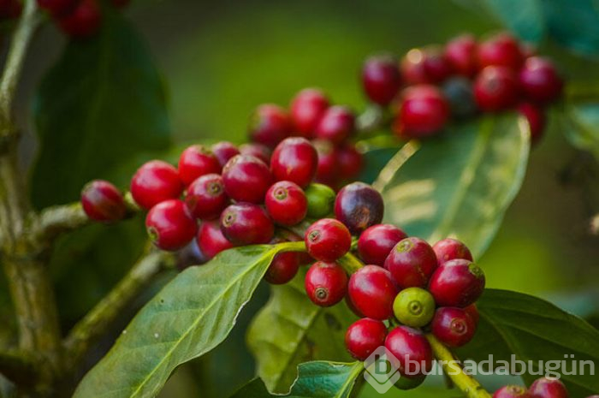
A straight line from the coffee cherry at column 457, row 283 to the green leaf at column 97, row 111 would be 0.198 metres long.
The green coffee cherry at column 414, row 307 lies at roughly 0.354 metres from the camera.
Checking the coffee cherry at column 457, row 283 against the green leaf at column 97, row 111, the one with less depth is the coffee cherry.
